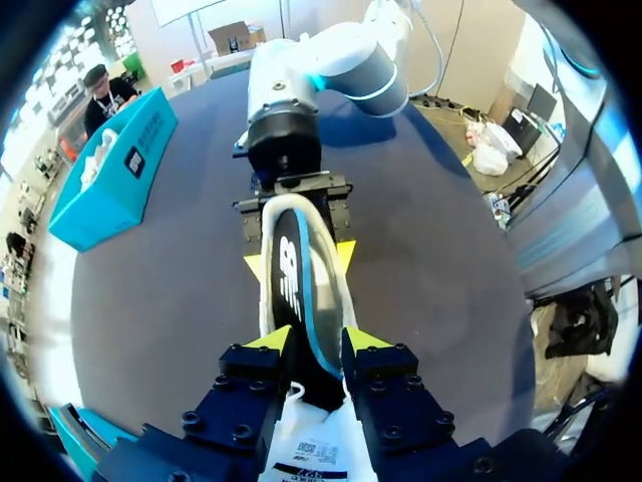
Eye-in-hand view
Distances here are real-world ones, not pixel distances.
Point [379, 157] and point [221, 319] are 0.35 m apart.
Taking depth into account, point [393, 223] and point [457, 123] are 2.34 m apart.
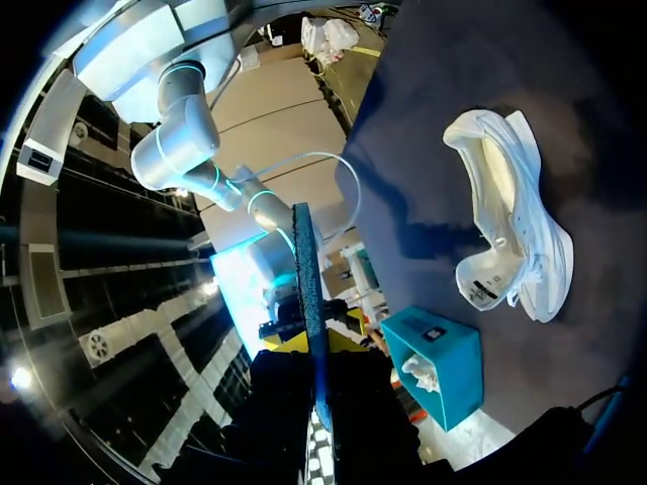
Point [338, 104] and point [401, 274] are 2.31 m apart.
Taking depth into account, point [254, 315] and point [332, 71] are 2.67 m apart.
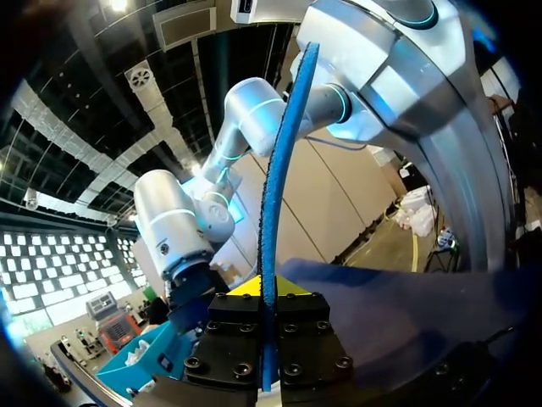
Point [316, 226] and point [309, 345] are 2.28 m apart.
Taking depth into account, point [155, 204] and point [181, 67] are 4.30 m apart.
